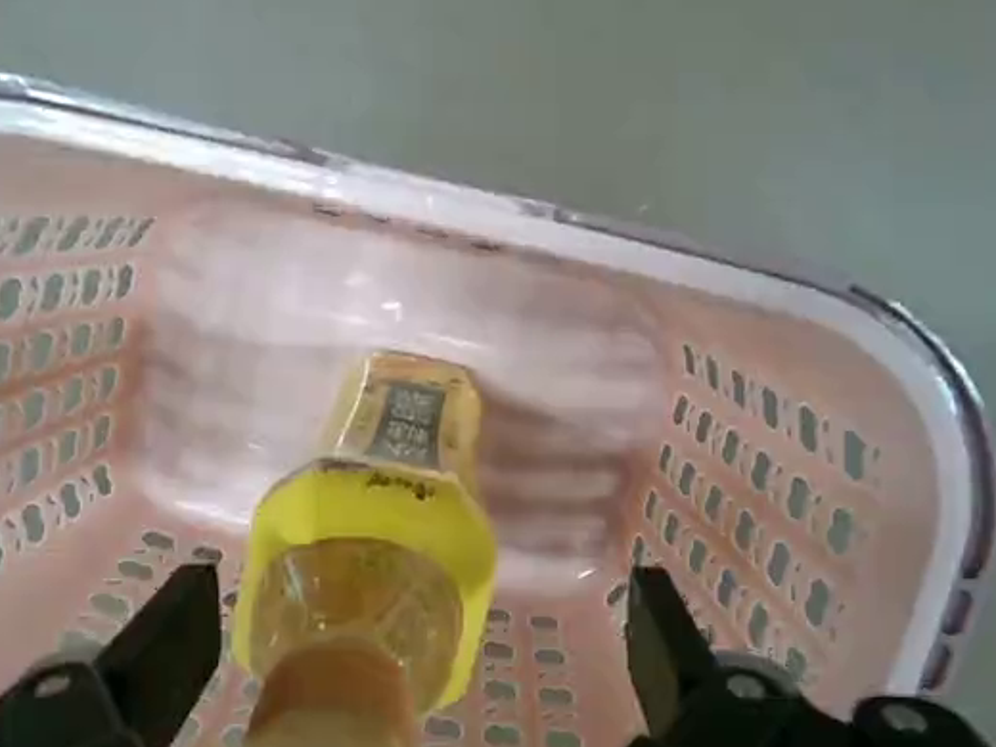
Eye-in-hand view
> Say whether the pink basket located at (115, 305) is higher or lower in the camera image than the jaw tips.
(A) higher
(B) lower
(A)
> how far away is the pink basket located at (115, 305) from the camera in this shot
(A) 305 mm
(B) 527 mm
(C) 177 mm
(A)
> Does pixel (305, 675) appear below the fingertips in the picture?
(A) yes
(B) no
(A)
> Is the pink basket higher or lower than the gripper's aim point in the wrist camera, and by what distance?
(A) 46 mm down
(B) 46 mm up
(B)
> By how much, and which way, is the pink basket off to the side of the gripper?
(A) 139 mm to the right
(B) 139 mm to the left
(B)
